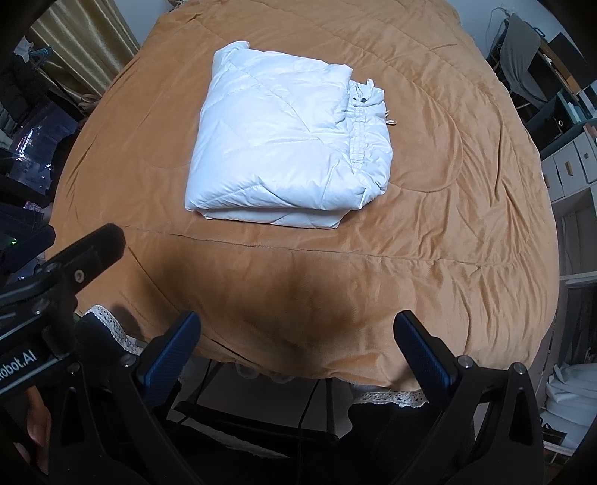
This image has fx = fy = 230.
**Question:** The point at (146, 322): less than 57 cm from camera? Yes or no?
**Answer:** Yes.

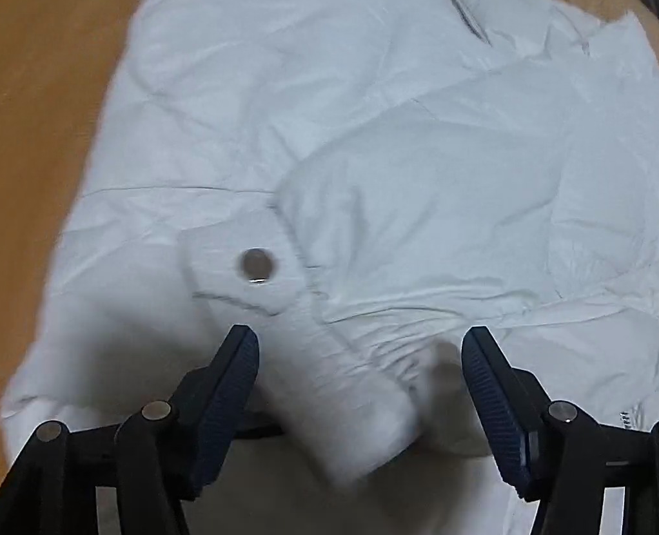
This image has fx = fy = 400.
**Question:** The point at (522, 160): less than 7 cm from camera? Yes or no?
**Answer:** No.

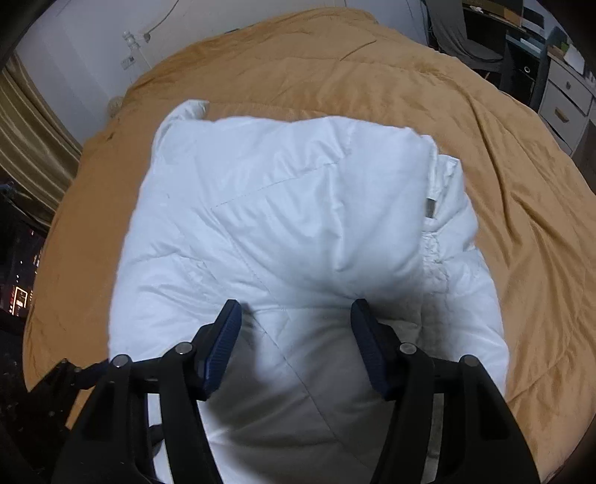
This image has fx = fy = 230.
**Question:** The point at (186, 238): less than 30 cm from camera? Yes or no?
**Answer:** Yes.

